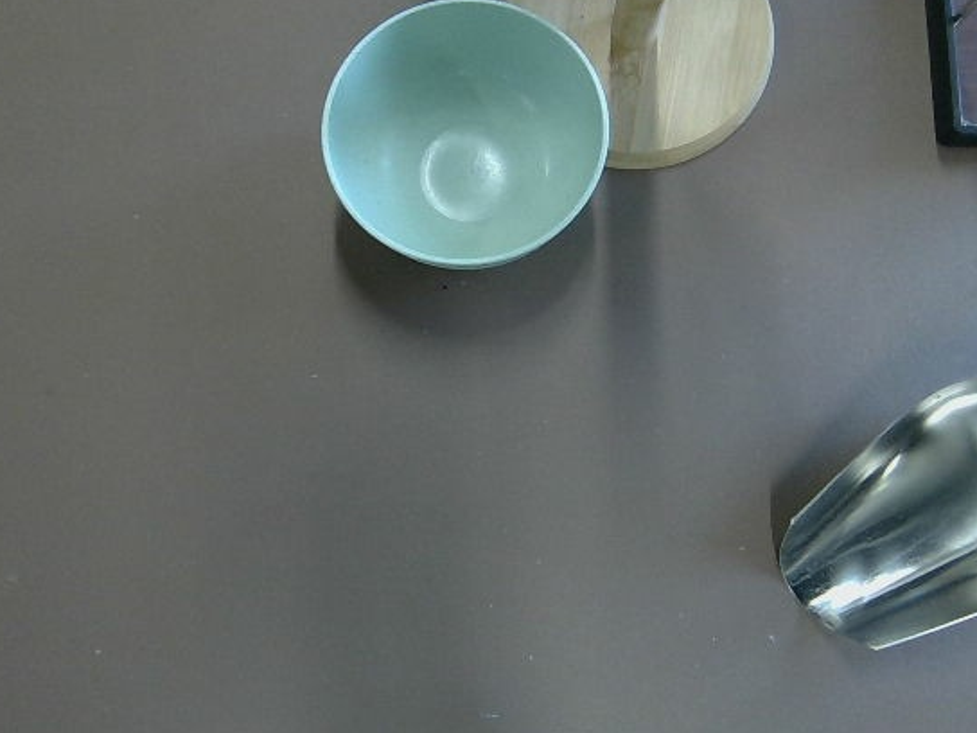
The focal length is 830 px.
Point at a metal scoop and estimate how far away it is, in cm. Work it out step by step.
Position in the image: (936, 529)
Edge pixels: (900, 420), (972, 615)
Span in the image = sqrt((972 - 900)^2 + (615 - 420)^2) = 208 px
Real span ≈ 9.2 cm
Distance from the camera = focal length * real span / span in the image = 830 * 9.2 / 208 = 36.7 cm
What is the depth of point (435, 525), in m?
0.410
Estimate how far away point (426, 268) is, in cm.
43.6
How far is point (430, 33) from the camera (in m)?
0.410
